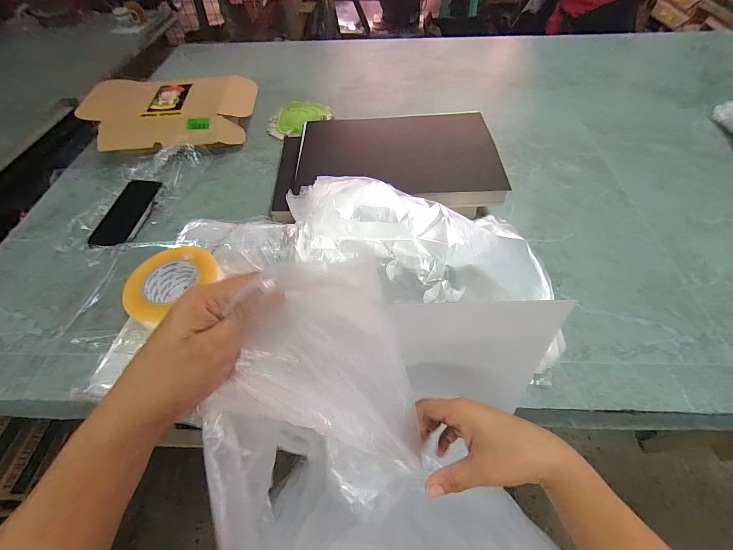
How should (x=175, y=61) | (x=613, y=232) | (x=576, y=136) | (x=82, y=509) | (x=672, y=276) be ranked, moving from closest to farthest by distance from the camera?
1. (x=82, y=509)
2. (x=672, y=276)
3. (x=613, y=232)
4. (x=576, y=136)
5. (x=175, y=61)

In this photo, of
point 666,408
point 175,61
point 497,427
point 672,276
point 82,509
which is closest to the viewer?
point 82,509

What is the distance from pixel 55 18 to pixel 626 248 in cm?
278.0

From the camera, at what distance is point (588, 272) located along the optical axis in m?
0.531

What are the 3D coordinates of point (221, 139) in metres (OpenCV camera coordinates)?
(-0.325, -0.304, 0.723)

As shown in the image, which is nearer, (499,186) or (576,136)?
(499,186)

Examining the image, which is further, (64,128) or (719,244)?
(64,128)

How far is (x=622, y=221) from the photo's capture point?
589 millimetres

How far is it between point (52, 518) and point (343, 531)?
0.256m

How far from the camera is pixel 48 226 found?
2.154ft

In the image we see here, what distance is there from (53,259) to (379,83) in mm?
881

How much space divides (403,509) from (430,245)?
323 mm

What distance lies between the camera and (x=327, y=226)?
454mm

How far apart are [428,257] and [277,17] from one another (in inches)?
101.30

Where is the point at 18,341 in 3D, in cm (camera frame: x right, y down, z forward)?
(-55.8, 10.7, 51.5)

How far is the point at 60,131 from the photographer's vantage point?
1.186m

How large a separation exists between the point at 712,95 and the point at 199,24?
8.719 feet

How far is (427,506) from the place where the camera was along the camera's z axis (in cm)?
39.5

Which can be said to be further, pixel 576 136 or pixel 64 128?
pixel 64 128

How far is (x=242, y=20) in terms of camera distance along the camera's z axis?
209.0 cm

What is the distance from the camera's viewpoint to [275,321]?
8.24 inches

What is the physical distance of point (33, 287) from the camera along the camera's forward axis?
1.863 ft

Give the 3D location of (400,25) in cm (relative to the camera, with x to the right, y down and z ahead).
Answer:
(24.2, -178.5, 229.7)
